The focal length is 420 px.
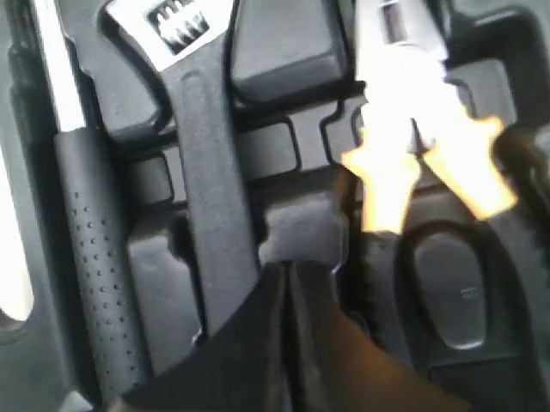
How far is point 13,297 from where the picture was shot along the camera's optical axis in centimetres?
18.0

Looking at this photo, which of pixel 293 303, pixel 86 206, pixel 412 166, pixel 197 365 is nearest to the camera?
pixel 197 365

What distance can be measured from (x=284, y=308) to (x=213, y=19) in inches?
3.76

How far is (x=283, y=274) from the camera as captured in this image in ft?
0.352

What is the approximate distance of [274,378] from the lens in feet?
0.208

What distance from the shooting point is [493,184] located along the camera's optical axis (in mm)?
114

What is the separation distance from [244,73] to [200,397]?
10.1cm

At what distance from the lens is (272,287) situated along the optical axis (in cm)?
9.9

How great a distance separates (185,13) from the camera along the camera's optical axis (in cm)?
14.3

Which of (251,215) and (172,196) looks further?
(172,196)

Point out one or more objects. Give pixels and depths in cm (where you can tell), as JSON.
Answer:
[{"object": "opened black plastic toolbox", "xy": [288, 224]}, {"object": "orange-and-black-handled steel pliers", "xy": [388, 176], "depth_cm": 12.1}, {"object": "steel hammer", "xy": [94, 291]}, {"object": "steel adjustable wrench", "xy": [207, 171]}]

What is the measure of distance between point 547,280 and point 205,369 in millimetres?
91

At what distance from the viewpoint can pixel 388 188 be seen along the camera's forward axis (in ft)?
0.396

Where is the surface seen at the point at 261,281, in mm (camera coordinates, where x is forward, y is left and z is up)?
(102, 3, -23)

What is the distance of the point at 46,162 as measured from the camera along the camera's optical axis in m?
0.166

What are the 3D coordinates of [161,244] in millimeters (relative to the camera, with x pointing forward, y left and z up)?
(147, 39, -19)

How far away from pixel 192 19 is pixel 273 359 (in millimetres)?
114

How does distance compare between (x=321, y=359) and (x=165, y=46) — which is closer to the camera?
(x=321, y=359)
